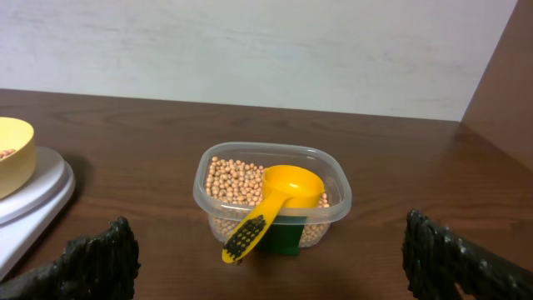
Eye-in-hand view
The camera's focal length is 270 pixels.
**How far must the end effector move forward until its tips are level with the tub seen at (205,198)?**
roughly 13.4 cm

**Depth reading at the scoop seen at (286,191)?**
roughly 28.5 cm

**Which way should the end effector shift to line up with the scoop seen at (286,191), left or right?**
right

**gripper to the tub seen at (205,198): go left or go right?**
left

